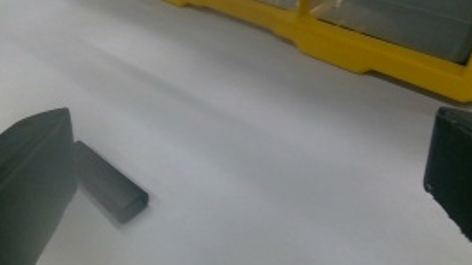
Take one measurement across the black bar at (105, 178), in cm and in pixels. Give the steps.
Actual span: about 1.8 cm
Opposite edges: (89, 195), (116, 169)
Span in the image = sqrt((116 - 89)^2 + (195 - 169)^2) = 37 px
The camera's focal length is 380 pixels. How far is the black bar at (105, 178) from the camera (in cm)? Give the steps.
Distance = focal length * actual span / span in the image = 380 * 1.8 / 37 = 18.5 cm
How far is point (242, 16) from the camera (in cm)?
32.8
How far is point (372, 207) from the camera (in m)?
0.178
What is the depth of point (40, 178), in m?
0.074
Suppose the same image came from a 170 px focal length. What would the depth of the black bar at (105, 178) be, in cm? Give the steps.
Distance = focal length * actual span / span in the image = 170 * 1.8 / 37 = 8.3 cm
